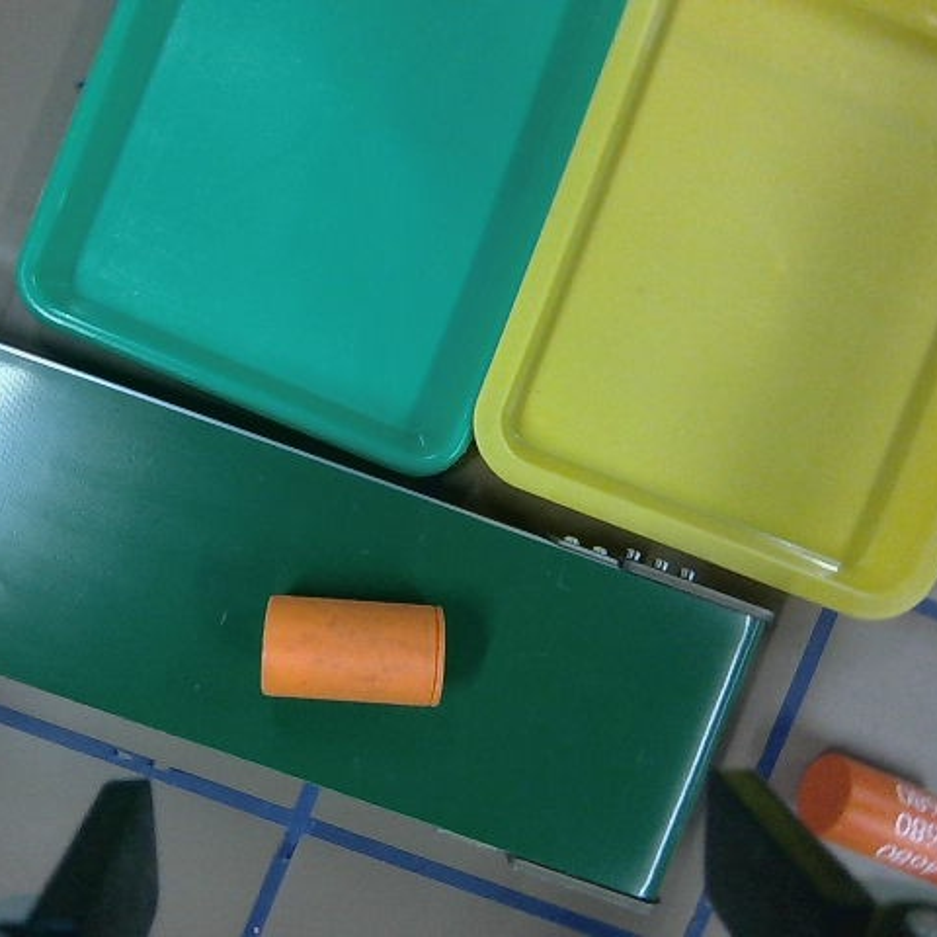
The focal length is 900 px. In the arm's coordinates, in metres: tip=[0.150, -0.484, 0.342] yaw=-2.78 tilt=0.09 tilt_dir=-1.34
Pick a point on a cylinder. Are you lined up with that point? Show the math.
Cylinder: pixel (328, 649)
Going straight down, the gripper lands at: (378, 587)
Error right in the picture ~ -0.024 m
Error up in the picture ~ -0.025 m
Picture right, in the arm's axes = (cos(yaw), sin(yaw)) = (cos(-2.78), sin(-2.78)) = (-0.935, -0.354)
Picture up, in the arm's axes = (-sin(yaw), cos(yaw)) = (0.354, -0.935)
Move = error right * picture right + error up * picture up = -0.024 * (-0.935, -0.354) + (-0.025) * (0.354, -0.935) = (0.014, 0.032) m
Goal = tip + move = (0.150, -0.484) + (0.014, 0.032) = (0.164, -0.452) m
Length of the move = sqrt(0.014**2 + 0.032**2) = 0.035 m
Lined up (within 0.02 m)? 0.035 >= 0.02, so no
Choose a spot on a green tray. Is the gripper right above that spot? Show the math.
Green tray: pixel (295, 205)
Going straight down, the gripper lands at: (378, 587)
Error right in the picture ~ -0.041 m
Error up in the picture ~ 0.202 m
Picture right, in the arm's axes = (cos(yaw), sin(yaw)) = (cos(-2.78), sin(-2.78)) = (-0.935, -0.354)
Picture up, in the arm's axes = (-sin(yaw), cos(yaw)) = (0.354, -0.935)
Move = error right * picture right + error up * picture up = -0.041 * (-0.935, -0.354) + 0.202 * (0.354, -0.935) = (0.110, -0.174) m
Goal = tip + move = (0.150, -0.484) + (0.110, -0.174) = (0.260, -0.658) m
Length of the move = sqrt(0.110**2 + (-0.174)**2) = 0.206 m
Lined up (within 0.02 m)? 0.206 >= 0.02, so no
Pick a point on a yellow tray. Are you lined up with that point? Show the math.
Yellow tray: pixel (733, 375)
Going straight down, the gripper lands at: (378, 587)
Error right in the picture ~ 0.202 m
Error up in the picture ~ 0.107 m
Picture right, in the arm's axes = (cos(yaw), sin(yaw)) = (cos(-2.78), sin(-2.78)) = (-0.935, -0.354)
Picture up, in the arm's axes = (-sin(yaw), cos(yaw)) = (0.354, -0.935)
Move = error right * picture right + error up * picture up = 0.202 * (-0.935, -0.354) + 0.107 * (0.354, -0.935) = (-0.151, -0.172) m
Goal = tip + move = (0.150, -0.484) + (-0.151, -0.172) = (-0.001, -0.656) m
Length of the move = sqrt((-0.151)**2 + (-0.172)**2) = 0.229 m
Lined up (within 0.02 m)? 0.229 >= 0.02, so no
